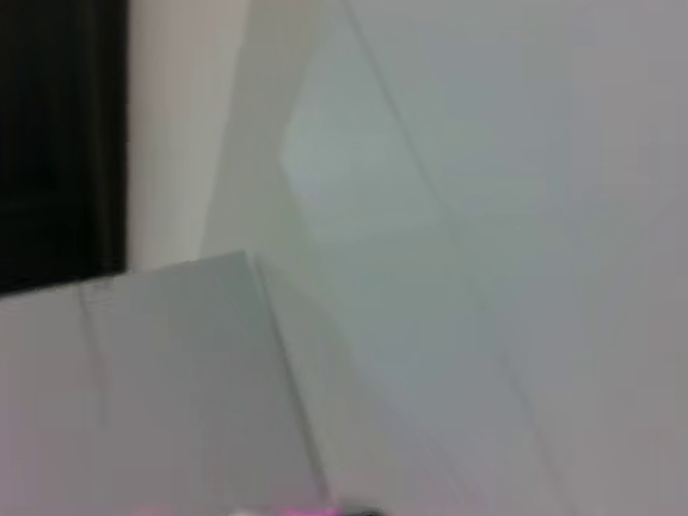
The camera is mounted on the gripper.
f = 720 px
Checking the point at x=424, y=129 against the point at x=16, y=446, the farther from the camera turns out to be the point at x=16, y=446.
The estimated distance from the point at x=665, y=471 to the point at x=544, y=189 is 8.9 in.
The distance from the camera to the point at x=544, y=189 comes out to 22.7 in.
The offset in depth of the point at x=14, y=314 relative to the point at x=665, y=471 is 31.0 in.
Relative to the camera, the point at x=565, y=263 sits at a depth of 22.5 in.
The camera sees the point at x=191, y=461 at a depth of 48.7 in.
